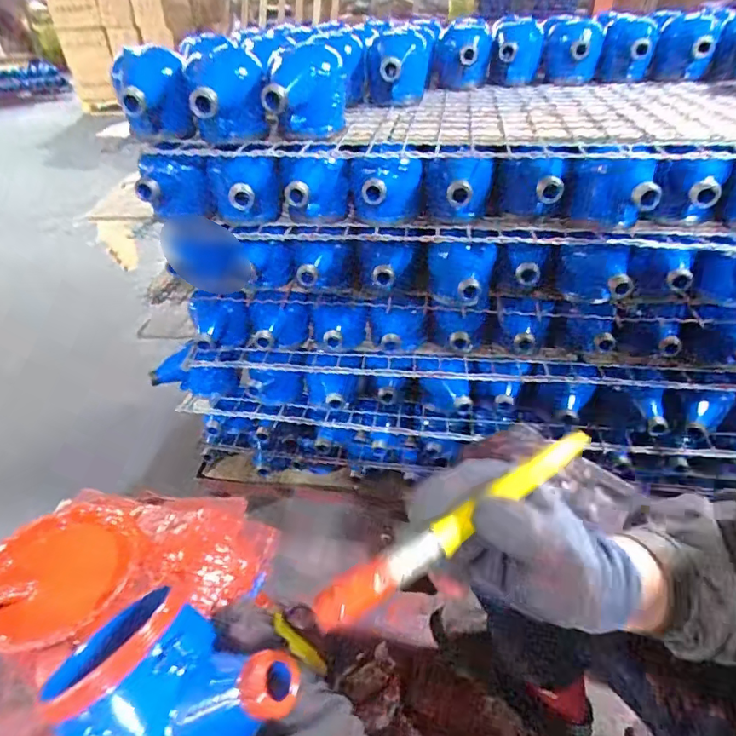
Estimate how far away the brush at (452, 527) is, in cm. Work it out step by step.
Opposite edges: (315, 621), (586, 433)
True size across the view ≈ 16.7 cm
Size in pixels = √((586 − 315)² + (621 − 433)²) = 330 px
Focal length ≈ 500 px
Distance = focal length × true size / size in pixels = 500 × 16.7 / 330 = 25.3 cm
